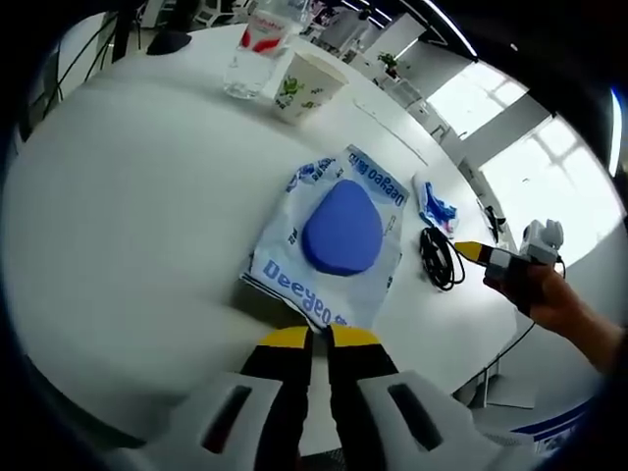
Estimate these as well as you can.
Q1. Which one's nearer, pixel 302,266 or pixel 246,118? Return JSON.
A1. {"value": "pixel 302,266"}

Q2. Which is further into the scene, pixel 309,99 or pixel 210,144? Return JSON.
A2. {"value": "pixel 309,99"}

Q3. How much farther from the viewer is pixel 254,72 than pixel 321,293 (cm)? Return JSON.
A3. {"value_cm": 2.5}

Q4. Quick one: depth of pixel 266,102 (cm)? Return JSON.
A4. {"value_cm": 22.0}

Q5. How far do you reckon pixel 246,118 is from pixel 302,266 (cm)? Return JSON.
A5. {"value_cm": 16.7}

